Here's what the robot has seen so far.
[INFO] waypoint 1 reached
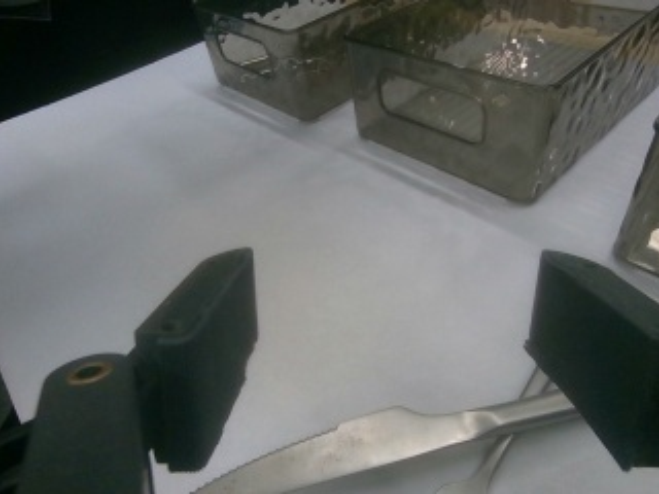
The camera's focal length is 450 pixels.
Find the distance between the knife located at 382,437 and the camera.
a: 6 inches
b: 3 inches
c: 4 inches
a: 6 inches
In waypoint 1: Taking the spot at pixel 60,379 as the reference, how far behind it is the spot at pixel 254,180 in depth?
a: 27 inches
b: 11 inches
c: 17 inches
b: 11 inches
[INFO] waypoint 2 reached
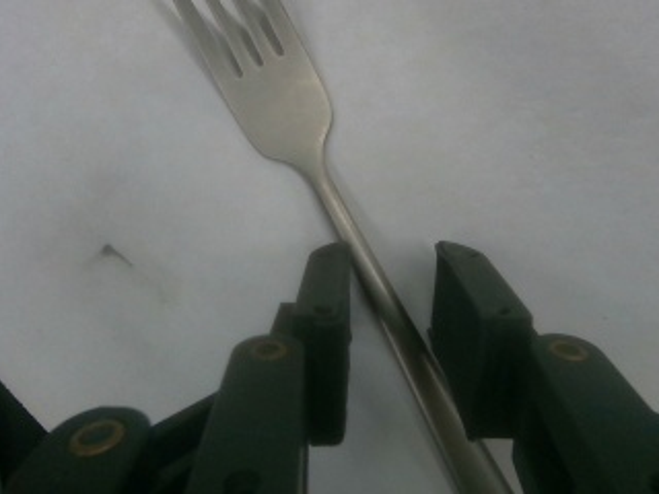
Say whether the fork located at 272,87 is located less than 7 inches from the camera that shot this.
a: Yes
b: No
a: Yes
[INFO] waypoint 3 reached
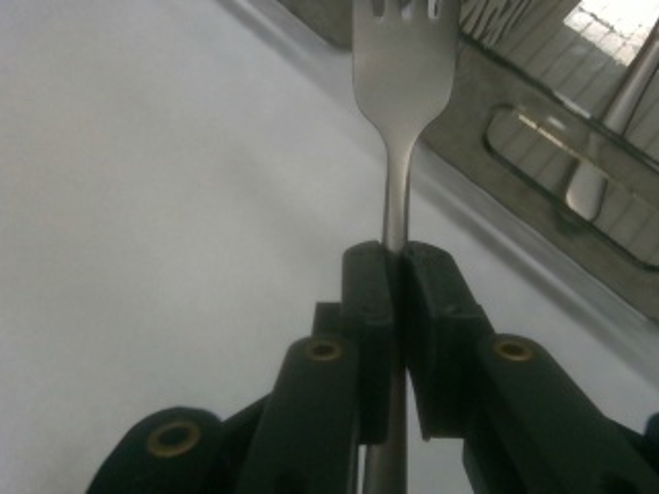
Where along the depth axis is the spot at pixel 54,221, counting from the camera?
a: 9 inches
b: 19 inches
a: 9 inches
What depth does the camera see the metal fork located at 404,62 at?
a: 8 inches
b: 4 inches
b: 4 inches
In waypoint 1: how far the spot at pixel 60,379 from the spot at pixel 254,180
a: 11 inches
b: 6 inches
a: 11 inches
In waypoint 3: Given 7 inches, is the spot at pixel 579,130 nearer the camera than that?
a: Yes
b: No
a: Yes
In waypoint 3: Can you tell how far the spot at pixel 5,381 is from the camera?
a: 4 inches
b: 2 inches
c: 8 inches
c: 8 inches
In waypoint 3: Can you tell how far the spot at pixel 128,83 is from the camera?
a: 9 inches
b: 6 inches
a: 9 inches
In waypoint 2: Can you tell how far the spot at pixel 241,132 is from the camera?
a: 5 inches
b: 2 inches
a: 5 inches
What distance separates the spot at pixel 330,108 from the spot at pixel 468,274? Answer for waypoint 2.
2 inches
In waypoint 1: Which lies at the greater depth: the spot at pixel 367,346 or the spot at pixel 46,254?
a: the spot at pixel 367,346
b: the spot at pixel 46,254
b: the spot at pixel 46,254
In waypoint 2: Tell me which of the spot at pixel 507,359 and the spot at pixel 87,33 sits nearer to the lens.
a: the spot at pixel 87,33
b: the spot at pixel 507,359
b: the spot at pixel 507,359
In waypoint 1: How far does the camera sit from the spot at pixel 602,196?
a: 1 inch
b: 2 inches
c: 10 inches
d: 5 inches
c: 10 inches
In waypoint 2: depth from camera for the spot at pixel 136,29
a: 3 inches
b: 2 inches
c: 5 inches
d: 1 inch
c: 5 inches
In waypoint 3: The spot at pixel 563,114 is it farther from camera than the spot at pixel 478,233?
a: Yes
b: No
b: No
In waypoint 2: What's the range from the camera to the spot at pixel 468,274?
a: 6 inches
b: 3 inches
b: 3 inches
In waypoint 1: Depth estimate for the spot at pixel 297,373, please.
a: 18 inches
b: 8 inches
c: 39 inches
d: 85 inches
b: 8 inches
